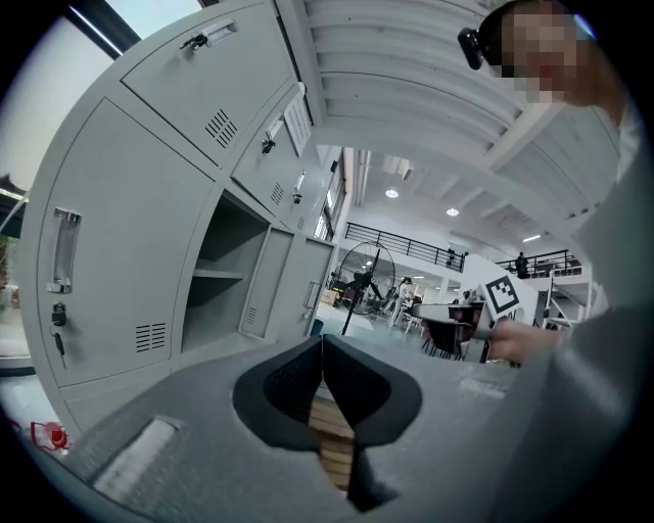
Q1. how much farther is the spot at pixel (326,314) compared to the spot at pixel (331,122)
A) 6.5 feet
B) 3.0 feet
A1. A

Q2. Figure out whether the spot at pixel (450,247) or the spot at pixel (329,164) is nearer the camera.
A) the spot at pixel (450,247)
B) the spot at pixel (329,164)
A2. B

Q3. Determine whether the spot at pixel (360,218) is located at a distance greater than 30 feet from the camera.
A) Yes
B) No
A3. B

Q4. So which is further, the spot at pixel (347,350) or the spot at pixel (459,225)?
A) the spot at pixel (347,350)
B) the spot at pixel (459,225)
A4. B

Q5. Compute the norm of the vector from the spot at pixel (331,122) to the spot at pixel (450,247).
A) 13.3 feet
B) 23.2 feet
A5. B

